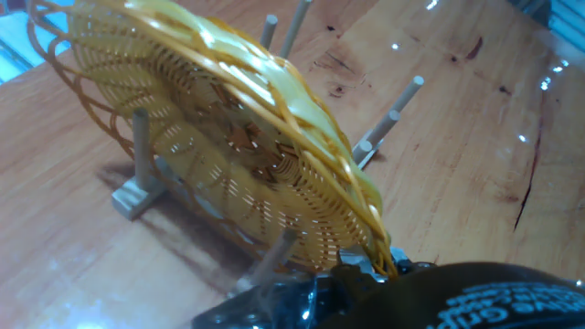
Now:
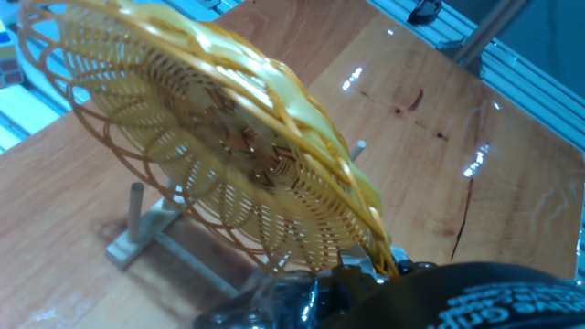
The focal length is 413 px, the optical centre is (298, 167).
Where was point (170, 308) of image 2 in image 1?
[185, 267]
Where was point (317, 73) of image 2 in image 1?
[360, 13]
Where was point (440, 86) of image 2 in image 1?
[502, 34]
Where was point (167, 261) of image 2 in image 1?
[183, 214]
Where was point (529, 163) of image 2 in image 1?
out of view
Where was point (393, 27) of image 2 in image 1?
out of view
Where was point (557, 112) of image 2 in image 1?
out of view
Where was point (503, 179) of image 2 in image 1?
[575, 141]
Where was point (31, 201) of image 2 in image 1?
[30, 139]
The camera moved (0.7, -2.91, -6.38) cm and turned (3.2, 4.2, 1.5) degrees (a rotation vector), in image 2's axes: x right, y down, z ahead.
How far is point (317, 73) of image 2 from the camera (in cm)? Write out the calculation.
In image 1: (360, 13)
Lens distortion: small
Corrected for the turn = (360, 13) rotated by (-3.2, -4.2, -1.5) degrees = (325, 39)
Shift in y = 39 − 73 = -34 px
Pixels from centre = 39 − 167 = -128 px
Depth = (focal length × move down − pixels from centre × move ahead) ÷ shift = (413 × (-2.91) − (-128) × (-6.38)) ÷ (-34) = (-1201.83 − 816.64) ÷ (-34) = -2018.47 ÷ (-34) = 59.4 cm
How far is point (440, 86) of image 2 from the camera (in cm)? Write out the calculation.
In image 1: (502, 34)
Lens distortion: small
Corrected for the turn = (502, 34) rotated by (-3.2, -4.2, -1.5) degrees = (460, 58)
Shift in y = 58 − 86 = -28 px
Pixels from centre = 58 − 167 = -109 px
Depth = (focal length × move down − pixels from centre × move ahead) ÷ shift = (413 × (-2.91) − (-109) × (-6.38)) ÷ (-28) = (-1201.83 − 695.42) ÷ (-28) = -1897.25 ÷ (-28) = 67.8 cm
